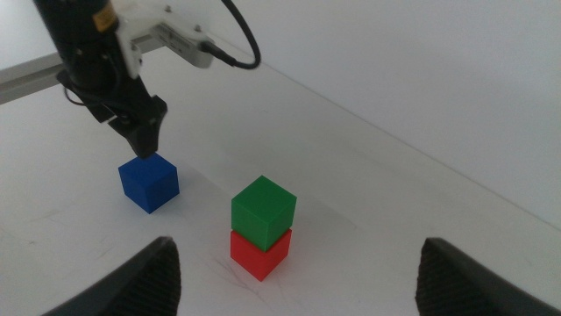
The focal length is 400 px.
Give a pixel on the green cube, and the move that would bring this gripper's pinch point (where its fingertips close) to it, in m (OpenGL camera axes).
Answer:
[263,211], offset (-0.024, -0.022, -0.286)

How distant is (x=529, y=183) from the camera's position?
570 millimetres

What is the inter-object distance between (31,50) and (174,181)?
1.494 ft

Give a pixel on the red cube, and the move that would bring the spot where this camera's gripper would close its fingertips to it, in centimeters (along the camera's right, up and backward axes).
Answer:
(259,251), offset (-3.0, -7.1, -31.8)

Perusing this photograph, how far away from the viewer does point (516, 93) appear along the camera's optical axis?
522 mm

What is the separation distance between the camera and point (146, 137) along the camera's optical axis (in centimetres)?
41.3

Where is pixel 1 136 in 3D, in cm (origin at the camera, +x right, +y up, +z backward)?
(-41.6, 3.2, -59.2)

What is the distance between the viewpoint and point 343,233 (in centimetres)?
53.0

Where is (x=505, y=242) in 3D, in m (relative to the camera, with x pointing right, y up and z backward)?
(0.308, -0.116, -0.546)

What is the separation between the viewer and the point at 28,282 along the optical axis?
17.27 inches

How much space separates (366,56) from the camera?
64.2cm

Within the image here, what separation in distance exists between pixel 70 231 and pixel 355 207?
0.372 meters

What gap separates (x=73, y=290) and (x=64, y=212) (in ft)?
0.373

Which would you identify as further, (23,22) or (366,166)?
(23,22)

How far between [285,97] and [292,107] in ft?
0.100

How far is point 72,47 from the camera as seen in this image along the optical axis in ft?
1.070

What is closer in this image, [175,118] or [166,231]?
[166,231]

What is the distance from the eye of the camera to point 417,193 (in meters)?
0.593

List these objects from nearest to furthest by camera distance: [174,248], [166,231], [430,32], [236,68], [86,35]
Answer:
1. [174,248]
2. [86,35]
3. [166,231]
4. [430,32]
5. [236,68]
